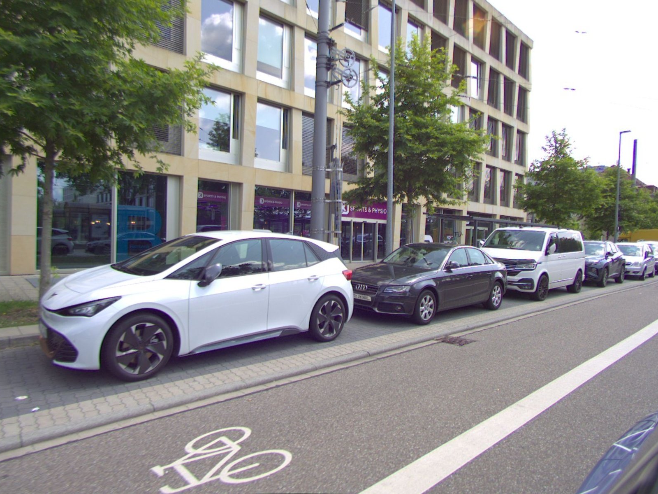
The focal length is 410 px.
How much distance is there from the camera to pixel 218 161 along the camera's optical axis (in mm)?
16291

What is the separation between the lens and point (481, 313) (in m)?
8.85

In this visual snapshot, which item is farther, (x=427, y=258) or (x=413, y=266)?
(x=427, y=258)

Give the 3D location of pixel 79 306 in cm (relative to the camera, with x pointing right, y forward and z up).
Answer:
(-254, 398, -58)

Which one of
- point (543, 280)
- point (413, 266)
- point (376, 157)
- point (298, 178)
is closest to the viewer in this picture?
point (413, 266)

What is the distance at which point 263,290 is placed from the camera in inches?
204

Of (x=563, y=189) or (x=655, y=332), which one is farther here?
(x=563, y=189)

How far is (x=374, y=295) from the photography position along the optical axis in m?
7.26

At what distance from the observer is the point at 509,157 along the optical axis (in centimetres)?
3608

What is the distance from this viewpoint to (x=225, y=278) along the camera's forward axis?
191 inches

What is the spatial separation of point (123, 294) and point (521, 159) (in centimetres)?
3956

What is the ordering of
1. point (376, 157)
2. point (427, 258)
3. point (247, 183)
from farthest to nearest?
point (247, 183), point (376, 157), point (427, 258)

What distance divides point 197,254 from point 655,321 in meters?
8.97

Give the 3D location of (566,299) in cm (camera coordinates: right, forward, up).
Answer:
(635, 1150, -134)

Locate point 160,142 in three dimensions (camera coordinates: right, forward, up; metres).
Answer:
(-3.20, 7.51, 1.91)

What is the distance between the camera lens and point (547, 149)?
1022 inches

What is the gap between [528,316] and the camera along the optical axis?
9006 mm

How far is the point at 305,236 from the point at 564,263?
9.06m

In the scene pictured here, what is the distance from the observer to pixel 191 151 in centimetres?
1546

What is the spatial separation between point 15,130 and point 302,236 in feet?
20.3

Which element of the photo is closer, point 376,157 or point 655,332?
point 655,332

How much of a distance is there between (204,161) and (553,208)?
67.2 ft

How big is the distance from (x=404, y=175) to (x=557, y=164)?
14640 mm
